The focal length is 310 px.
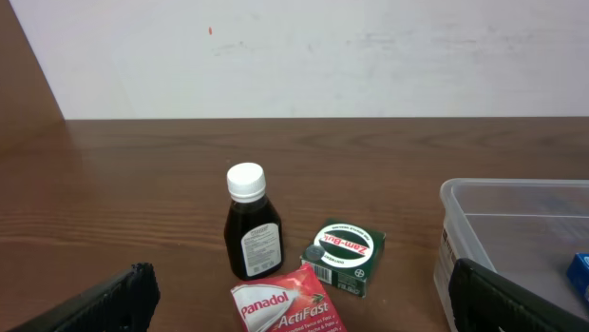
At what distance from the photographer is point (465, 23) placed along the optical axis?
50.3 cm

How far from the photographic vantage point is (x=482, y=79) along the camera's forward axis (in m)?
0.548

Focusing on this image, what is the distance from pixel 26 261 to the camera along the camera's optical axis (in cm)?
32.4

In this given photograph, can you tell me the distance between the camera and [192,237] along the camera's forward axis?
345 mm

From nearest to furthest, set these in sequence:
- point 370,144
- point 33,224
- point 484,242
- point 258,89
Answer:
point 484,242, point 33,224, point 370,144, point 258,89

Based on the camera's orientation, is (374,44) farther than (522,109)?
No

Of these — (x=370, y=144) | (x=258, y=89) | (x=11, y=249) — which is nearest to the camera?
(x=11, y=249)

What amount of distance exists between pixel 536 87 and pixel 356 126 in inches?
12.91

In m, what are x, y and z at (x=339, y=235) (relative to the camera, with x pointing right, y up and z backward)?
(0.044, -0.068, -0.301)

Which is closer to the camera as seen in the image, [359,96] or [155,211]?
[155,211]

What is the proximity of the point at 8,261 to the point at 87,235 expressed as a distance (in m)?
0.074

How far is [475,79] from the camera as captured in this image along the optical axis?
1.800ft

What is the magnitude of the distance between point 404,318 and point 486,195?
0.121 m

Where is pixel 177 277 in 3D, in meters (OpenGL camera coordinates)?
(-0.114, -0.108, -0.298)

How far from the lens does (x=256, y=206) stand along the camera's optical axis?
0.253 meters

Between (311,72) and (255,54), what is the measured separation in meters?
0.107

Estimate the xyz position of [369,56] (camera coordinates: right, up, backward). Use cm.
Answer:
(13.2, 19.3, -54.4)

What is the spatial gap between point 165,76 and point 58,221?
327mm

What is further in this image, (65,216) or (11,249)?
(65,216)

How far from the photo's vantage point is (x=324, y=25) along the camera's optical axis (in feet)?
1.717

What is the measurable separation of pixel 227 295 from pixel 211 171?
0.222 meters

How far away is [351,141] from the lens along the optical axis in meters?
0.524

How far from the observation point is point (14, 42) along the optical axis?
564mm
